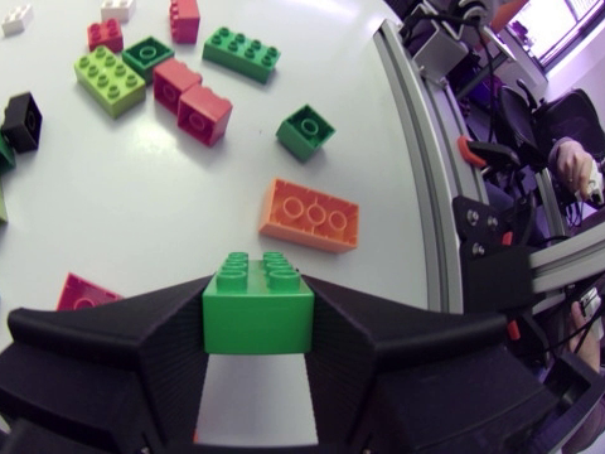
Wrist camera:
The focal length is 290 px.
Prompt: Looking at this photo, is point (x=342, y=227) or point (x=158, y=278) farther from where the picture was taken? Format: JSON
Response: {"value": "point (x=342, y=227)"}

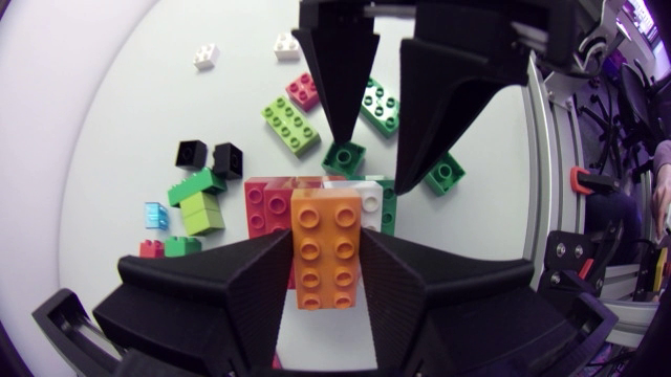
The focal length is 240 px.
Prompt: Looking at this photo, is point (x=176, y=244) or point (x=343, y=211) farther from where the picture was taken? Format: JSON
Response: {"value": "point (x=176, y=244)"}

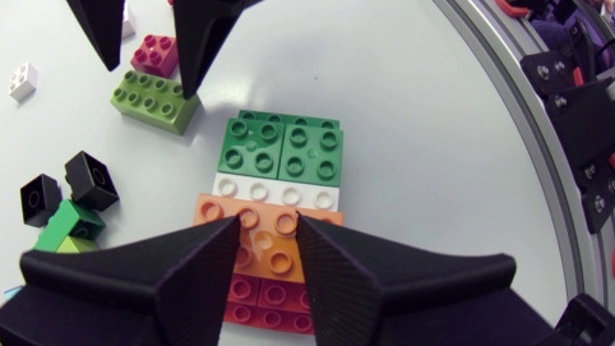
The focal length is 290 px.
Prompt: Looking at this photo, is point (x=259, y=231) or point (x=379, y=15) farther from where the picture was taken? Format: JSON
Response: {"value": "point (x=379, y=15)"}

